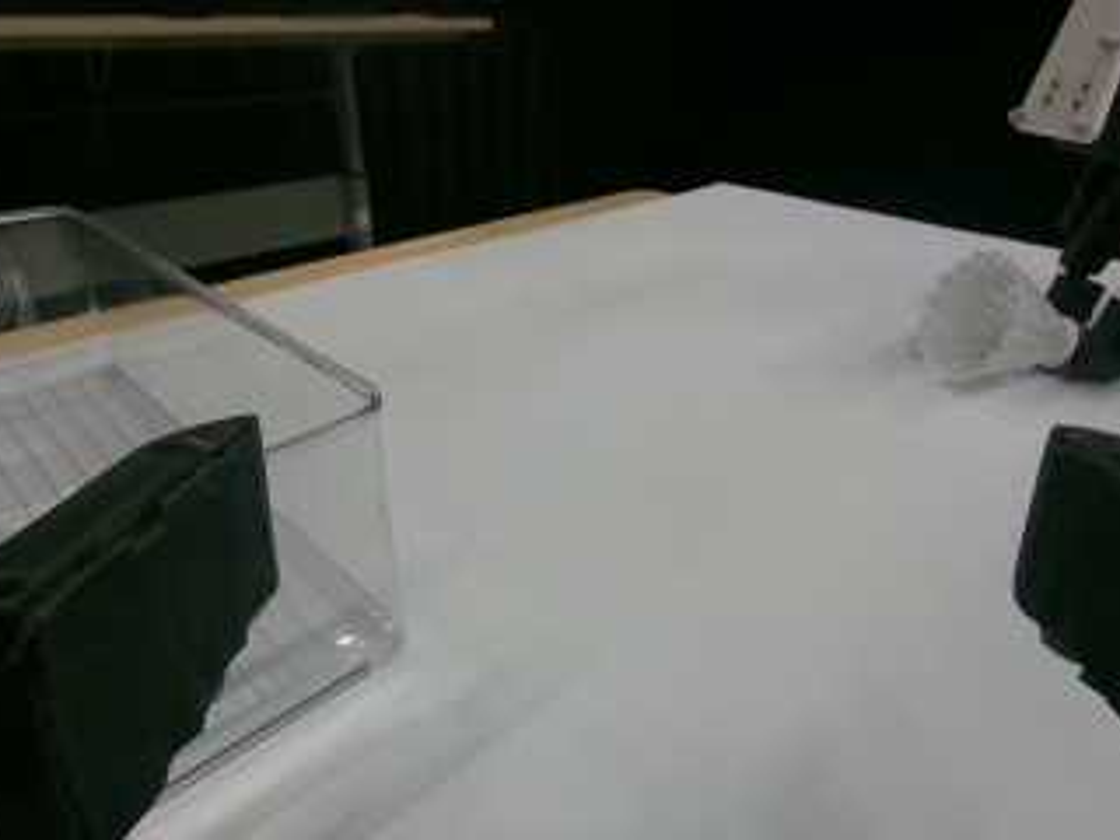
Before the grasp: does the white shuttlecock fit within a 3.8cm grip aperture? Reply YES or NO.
NO.
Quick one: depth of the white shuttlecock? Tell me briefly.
36.5cm.
